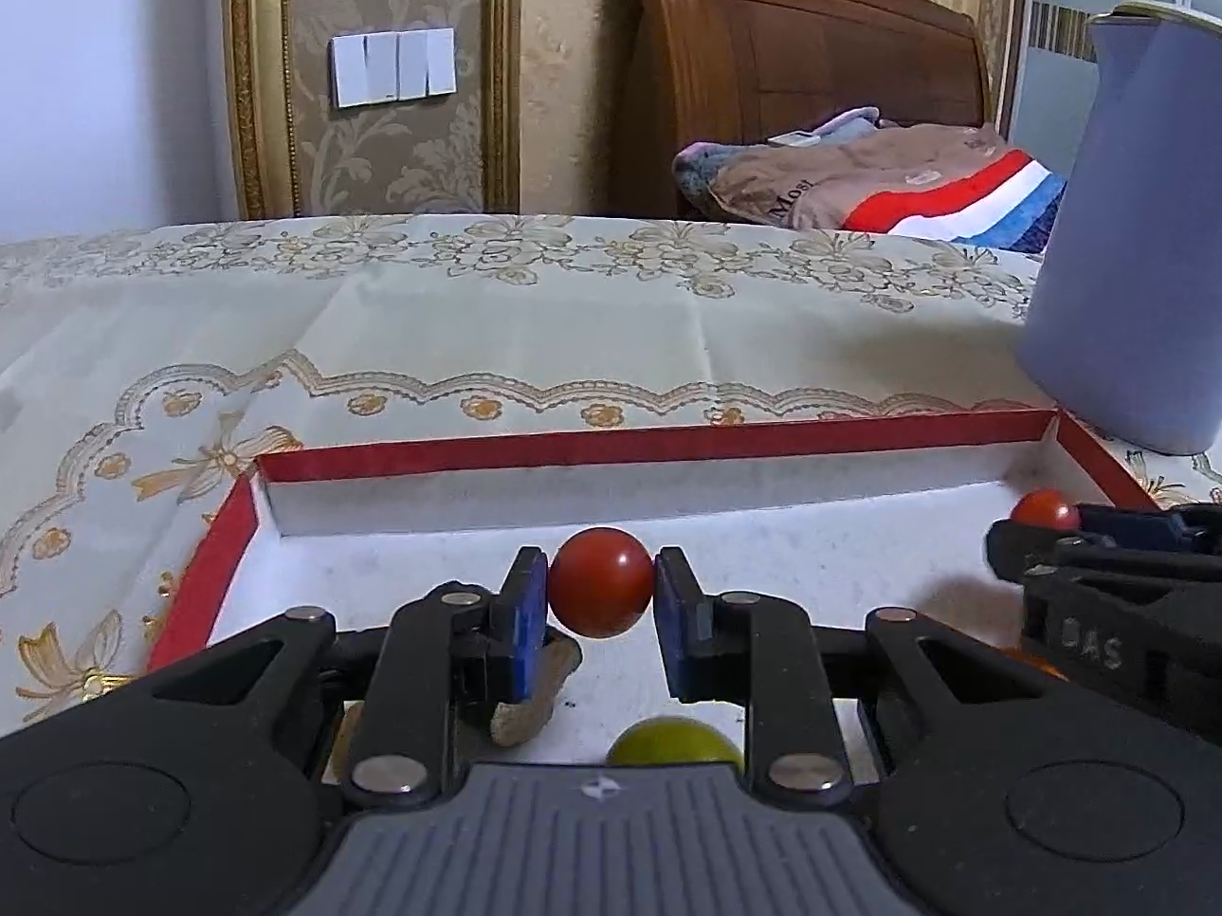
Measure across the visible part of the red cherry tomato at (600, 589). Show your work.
Actual size ≈ 2.3 cm
Endpoints: (600, 527), (600, 637)
Apparent size = 637 - 527 = 110 px
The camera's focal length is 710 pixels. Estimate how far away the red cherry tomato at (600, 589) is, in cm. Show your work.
Distance = focal length · actual size / apparent size = 710 · 2.3 / 110 = 14.8 cm
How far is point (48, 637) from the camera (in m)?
0.18
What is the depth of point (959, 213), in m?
1.12
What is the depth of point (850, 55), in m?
1.46
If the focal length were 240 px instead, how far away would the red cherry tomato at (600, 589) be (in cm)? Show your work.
Distance = focal length · actual size / apparent size = 240 · 2.3 / 110 = 5.0 cm
